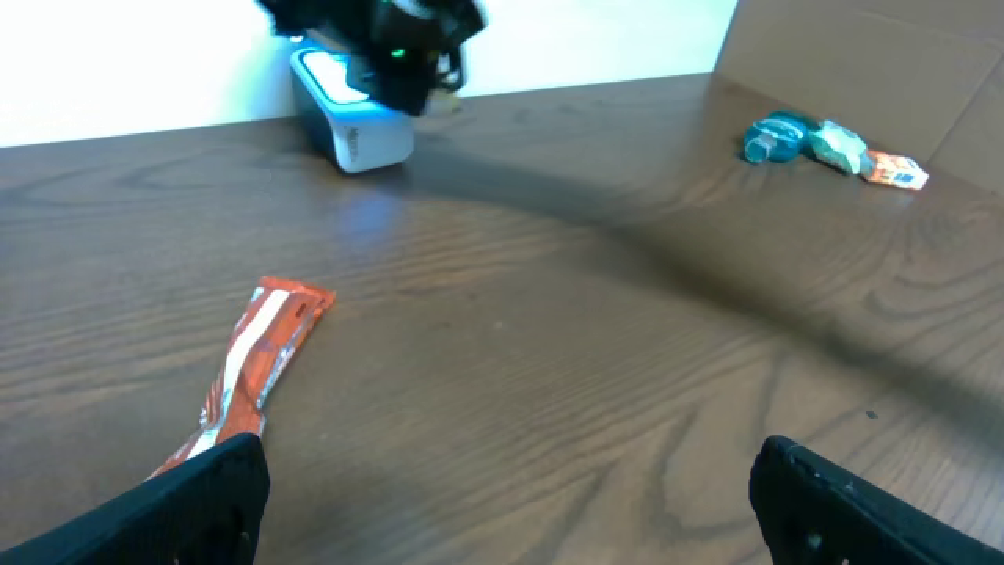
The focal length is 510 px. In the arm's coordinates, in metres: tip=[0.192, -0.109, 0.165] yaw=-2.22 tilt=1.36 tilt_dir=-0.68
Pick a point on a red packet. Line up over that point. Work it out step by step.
Red packet: at (287, 306)
Going straight down, the gripper lands: below the image
Offset right in the image ≈ -0.129 m
Offset up in the image ≈ 0.215 m
Image right, in the arm's axes = (cos(yaw), sin(yaw)) = (cos(-2.22), sin(-2.22)) = (-0.605, -0.797)
Image up, in the arm's axes = (-sin(yaw), cos(yaw)) = (0.797, -0.605)
Move = offset right · image right + offset up · image up = -0.129 · (-0.605, -0.797) + 0.215 · (0.797, -0.605) = (0.249, -0.027) m
Goal = tip + move = (0.192, -0.109) + (0.249, -0.027) = (0.441, -0.136) m
Length of the move = √(0.249² + (-0.027)²) = 0.250 m
Lined up before the move (within 0.02 m)? 0.250 ≥ 0.02, so no
